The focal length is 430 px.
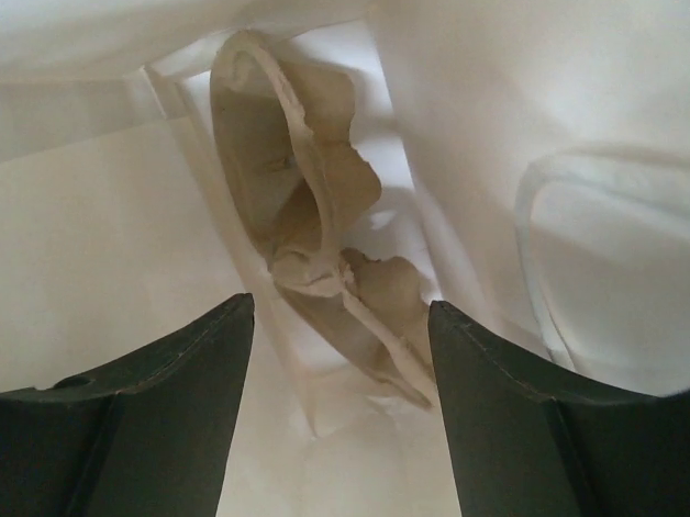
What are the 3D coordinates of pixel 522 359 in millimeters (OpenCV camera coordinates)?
(37, 21, 90)

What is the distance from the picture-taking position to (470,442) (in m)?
0.098

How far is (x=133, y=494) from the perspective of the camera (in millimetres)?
72

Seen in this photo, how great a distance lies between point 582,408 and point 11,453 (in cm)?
6.7

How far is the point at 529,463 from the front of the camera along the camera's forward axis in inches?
2.68

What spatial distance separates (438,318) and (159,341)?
0.257ft

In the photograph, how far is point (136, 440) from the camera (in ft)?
0.226

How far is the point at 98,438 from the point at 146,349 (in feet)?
0.128

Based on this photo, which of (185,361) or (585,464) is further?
(185,361)

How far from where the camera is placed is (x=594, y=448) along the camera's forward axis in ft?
0.173

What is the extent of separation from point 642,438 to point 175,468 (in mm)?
79

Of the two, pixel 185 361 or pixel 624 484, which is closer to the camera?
pixel 624 484

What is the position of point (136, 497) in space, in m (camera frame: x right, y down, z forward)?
(-0.036, 0.041, 0.074)

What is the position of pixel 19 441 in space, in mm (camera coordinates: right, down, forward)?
(-37, 21, 49)

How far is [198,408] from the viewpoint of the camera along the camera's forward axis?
9.6 cm

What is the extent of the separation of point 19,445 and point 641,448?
7.0cm

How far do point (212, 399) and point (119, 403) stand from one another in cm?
4.6

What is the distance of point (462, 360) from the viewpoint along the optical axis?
106 millimetres

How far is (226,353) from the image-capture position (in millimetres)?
118

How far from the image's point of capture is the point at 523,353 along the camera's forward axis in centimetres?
9.4
